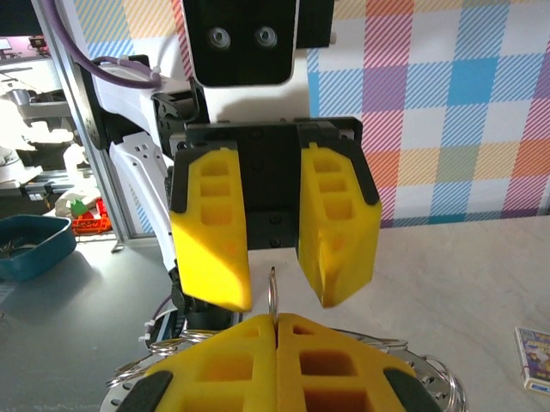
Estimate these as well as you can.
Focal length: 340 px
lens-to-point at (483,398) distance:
40.9cm
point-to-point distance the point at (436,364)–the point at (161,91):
48.4cm
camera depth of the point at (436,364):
45.3cm
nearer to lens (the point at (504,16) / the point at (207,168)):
the point at (207,168)
